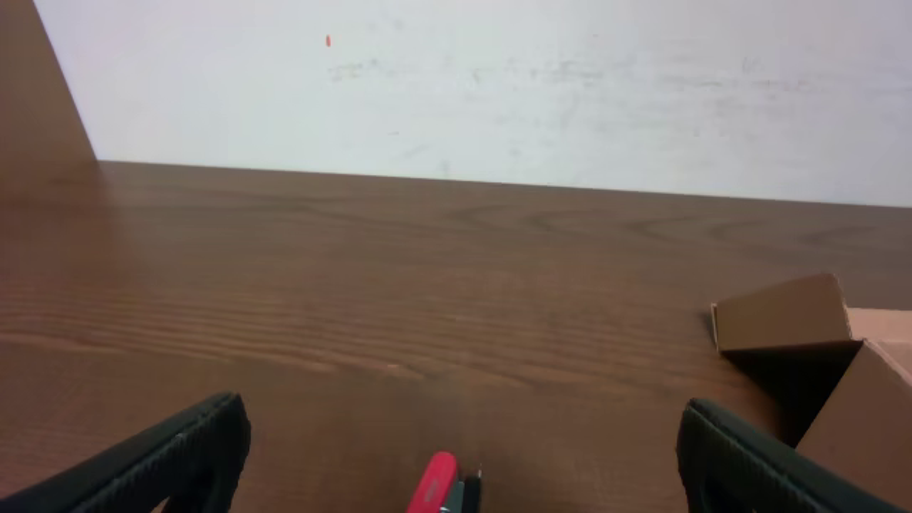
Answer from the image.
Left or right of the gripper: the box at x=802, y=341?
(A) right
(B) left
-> (A) right
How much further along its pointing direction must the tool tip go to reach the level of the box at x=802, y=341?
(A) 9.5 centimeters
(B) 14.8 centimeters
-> (B) 14.8 centimeters
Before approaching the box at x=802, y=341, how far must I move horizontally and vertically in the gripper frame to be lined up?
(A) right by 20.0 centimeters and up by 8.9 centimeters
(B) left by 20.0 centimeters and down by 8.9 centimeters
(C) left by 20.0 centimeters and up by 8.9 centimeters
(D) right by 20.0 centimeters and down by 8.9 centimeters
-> (D) right by 20.0 centimeters and down by 8.9 centimeters
